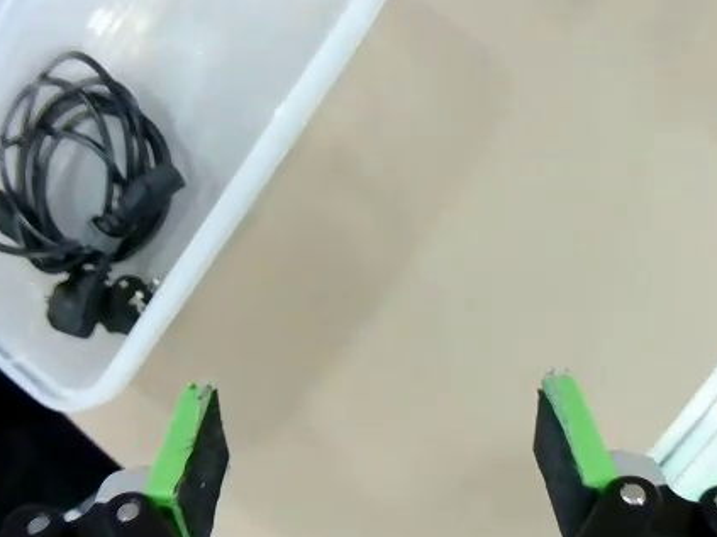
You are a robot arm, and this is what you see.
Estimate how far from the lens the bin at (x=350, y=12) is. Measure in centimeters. 28.9 cm.
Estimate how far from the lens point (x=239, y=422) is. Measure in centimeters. 43.6 cm.
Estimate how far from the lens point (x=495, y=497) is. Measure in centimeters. 42.4 cm.
